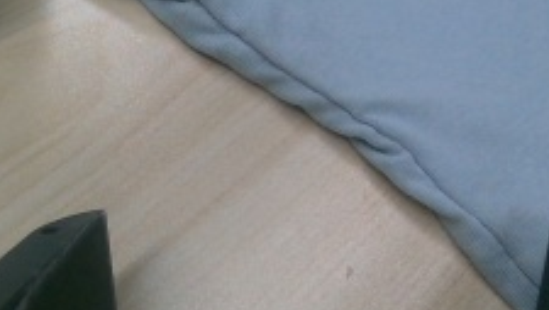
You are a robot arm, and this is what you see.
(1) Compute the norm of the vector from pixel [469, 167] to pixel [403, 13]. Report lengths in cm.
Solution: 4.9
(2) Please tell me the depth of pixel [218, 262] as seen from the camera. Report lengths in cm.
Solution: 10.6
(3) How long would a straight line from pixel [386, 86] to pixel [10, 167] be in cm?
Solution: 8.8
